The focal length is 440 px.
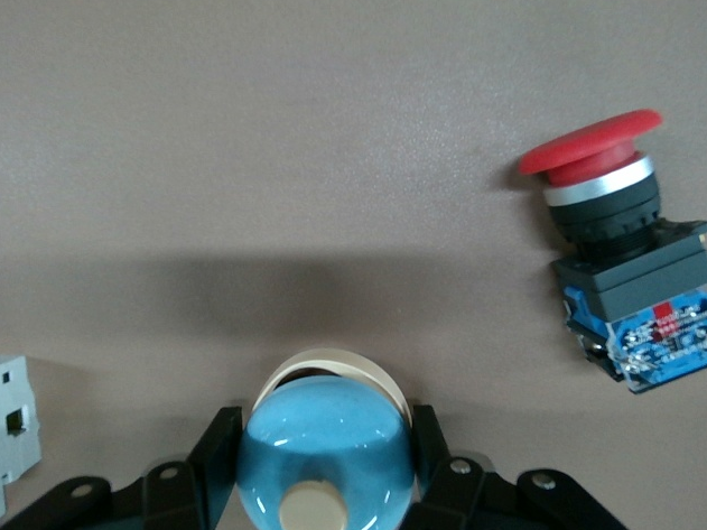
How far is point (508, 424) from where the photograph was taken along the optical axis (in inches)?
6.19

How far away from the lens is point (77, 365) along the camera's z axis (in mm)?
161

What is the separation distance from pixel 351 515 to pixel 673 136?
159 millimetres

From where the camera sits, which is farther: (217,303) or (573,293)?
(217,303)

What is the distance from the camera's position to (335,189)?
0.492 feet

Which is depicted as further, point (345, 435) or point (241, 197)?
point (241, 197)

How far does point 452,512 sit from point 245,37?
150mm

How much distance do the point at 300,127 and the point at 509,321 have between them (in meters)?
0.099

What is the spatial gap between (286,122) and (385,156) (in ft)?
0.118

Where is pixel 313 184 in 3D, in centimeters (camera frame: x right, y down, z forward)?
(-1.4, -2.8, 15.0)

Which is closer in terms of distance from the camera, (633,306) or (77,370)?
(633,306)

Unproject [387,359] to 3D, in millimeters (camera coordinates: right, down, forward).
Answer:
(12, 34, 156)

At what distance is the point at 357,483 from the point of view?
12.5 centimetres

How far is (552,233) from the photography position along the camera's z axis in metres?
0.148

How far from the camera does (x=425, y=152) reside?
14.7 cm

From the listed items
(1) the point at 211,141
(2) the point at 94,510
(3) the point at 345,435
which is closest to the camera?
(2) the point at 94,510

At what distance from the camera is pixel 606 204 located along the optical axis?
0.383 ft

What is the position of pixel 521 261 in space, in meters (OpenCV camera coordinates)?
(0.058, -0.001, 0.150)

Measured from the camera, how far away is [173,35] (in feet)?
0.479

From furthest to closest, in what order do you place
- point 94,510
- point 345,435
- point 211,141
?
1. point 211,141
2. point 345,435
3. point 94,510

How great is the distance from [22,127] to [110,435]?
117mm

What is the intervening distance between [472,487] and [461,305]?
64 mm

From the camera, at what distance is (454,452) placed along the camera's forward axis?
0.159 meters
